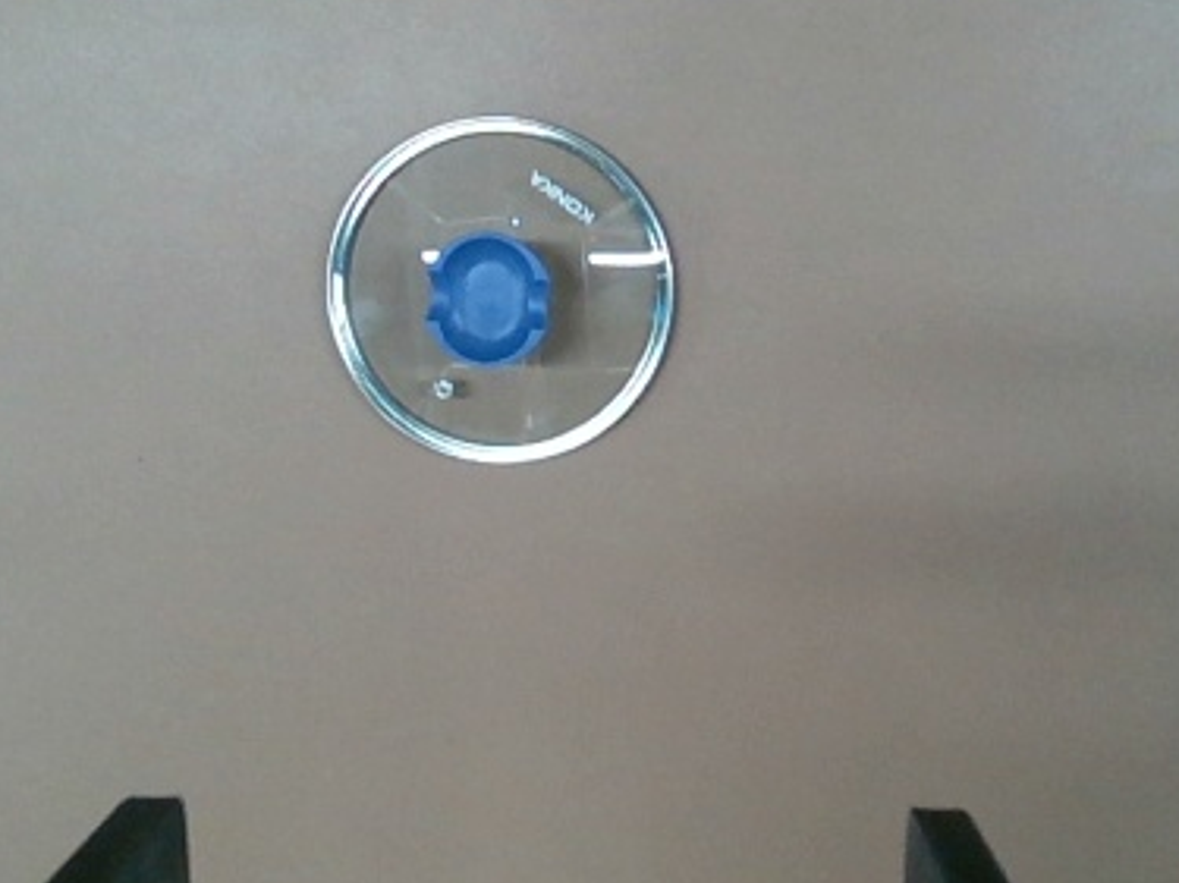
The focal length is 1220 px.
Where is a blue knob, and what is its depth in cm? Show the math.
Location: (485, 281)
Edge pixels: (488, 234), (488, 366)
Span in the image = 366 − 234 = 132 px
Physical span ≈ 6.0 cm
Distance from the camera = focal length × physical span ÷ span in the image = 1220 × 6.0 ÷ 132 = 55.5 cm
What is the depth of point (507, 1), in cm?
58.7
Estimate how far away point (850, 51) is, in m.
0.586
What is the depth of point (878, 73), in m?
0.587
